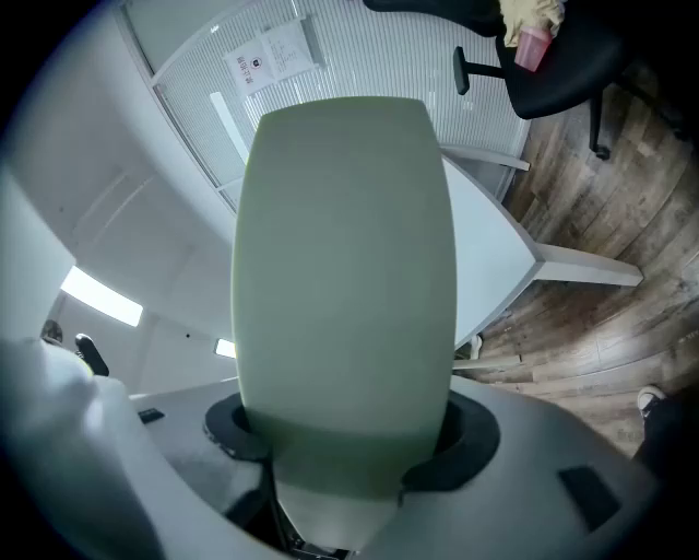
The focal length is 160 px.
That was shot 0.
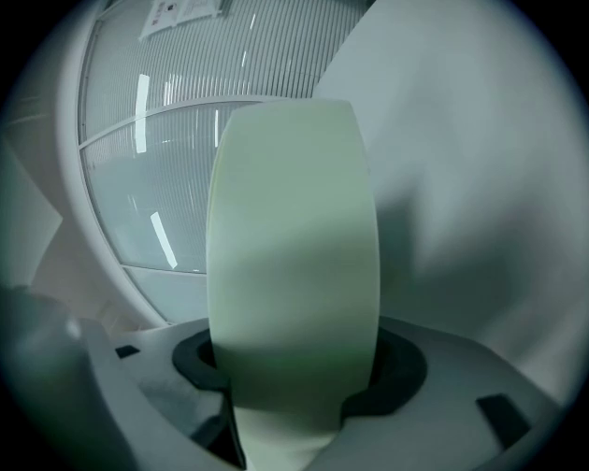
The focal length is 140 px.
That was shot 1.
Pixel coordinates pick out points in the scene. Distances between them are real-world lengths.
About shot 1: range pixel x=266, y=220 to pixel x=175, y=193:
88 cm
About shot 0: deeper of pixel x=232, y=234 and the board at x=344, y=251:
Pixel x=232, y=234
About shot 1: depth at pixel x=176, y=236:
76 cm
